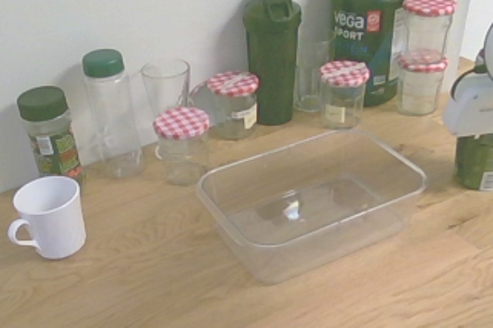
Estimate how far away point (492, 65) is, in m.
0.58
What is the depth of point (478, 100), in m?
0.72
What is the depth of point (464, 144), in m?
0.80
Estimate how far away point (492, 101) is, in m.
0.72
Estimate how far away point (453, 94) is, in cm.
72.4
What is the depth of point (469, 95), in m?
0.71
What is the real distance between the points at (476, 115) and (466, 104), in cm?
2.7
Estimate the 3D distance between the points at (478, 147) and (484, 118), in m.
0.06
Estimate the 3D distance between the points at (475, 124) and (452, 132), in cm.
2.9
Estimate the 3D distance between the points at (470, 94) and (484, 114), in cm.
4.3
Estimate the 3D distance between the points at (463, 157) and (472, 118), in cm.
9.1
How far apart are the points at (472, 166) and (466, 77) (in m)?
0.15
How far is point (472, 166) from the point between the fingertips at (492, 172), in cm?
5.4
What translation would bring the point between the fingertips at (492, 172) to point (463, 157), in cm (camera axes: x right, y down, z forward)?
-5.3, -1.9, -3.1
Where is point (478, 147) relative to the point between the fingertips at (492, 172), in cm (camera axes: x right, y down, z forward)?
-4.4, -2.9, -5.9
